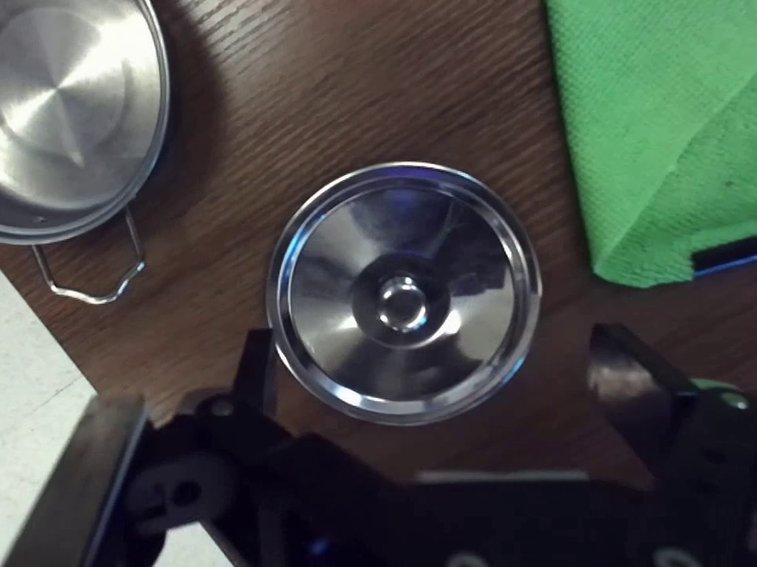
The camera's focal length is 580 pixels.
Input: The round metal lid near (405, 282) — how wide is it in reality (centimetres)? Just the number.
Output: 9.5
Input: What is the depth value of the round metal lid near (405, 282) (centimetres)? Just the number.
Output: 20.5
